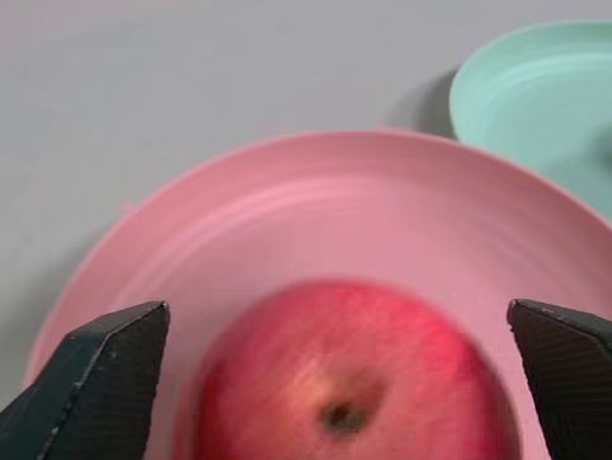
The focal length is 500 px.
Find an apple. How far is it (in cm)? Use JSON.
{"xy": [345, 439], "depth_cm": 8.5}
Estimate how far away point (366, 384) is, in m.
0.091
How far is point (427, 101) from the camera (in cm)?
27.5
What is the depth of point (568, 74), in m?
0.279
